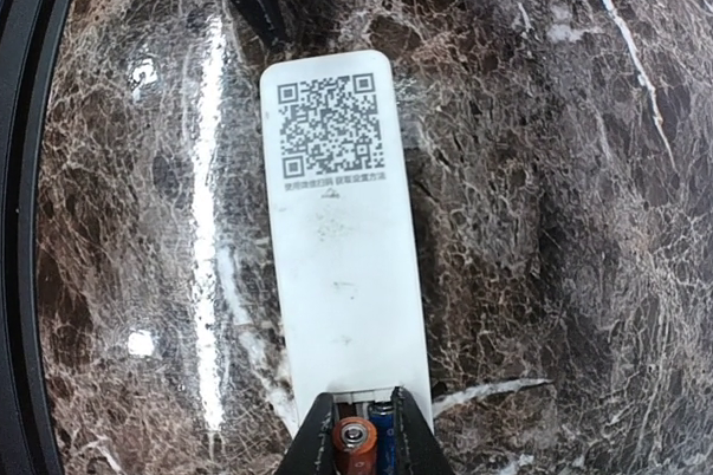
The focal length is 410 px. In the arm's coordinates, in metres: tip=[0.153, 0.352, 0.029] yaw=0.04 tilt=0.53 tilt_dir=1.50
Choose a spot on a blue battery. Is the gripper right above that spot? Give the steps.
Blue battery: pixel (378, 411)
Going straight down, the gripper lands at: (362, 408)
Gap right in the picture ~ 0.004 m
Gap up in the picture ~ -0.001 m
Picture right, in the arm's axes = (cos(yaw), sin(yaw)) = (cos(0.04), sin(0.04)) = (0.999, 0.040)
Picture up, in the arm's axes = (-sin(yaw), cos(yaw)) = (-0.040, 0.999)
Move = gap right * picture right + gap up * picture up = 0.004 * (0.999, 0.040) + (-0.001) * (-0.040, 0.999) = (0.004, -0.001) m
New position = tip + move = (0.153, 0.352) + (0.004, -0.001) = (0.157, 0.351) m
Length of the move = sqrt(0.004**2 + (-0.001)**2) = 0.004 m
Lined up (within 0.02 m)? 0.004 < 0.02, so yes
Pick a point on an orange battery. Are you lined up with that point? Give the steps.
Orange battery: pixel (355, 435)
Going straight down, the gripper lands at: (362, 408)
Gap right in the picture ~ -0.002 m
Gap up in the picture ~ -0.001 m
Picture right, in the arm's axes = (cos(yaw), sin(yaw)) = (cos(0.04), sin(0.04)) = (0.999, 0.040)
Picture up, in the arm's axes = (-sin(yaw), cos(yaw)) = (-0.040, 0.999)
Move = gap right * picture right + gap up * picture up = -0.002 * (0.999, 0.040) + (-0.001) * (-0.040, 0.999) = (-0.002, -0.001) m
New position = tip + move = (0.153, 0.352) + (-0.002, -0.001) = (0.151, 0.351) m
Length of the move = sqrt((-0.002)**2 + (-0.001)**2) = 0.002 m
Lined up (within 0.02 m)? 0.002 < 0.02, so yes
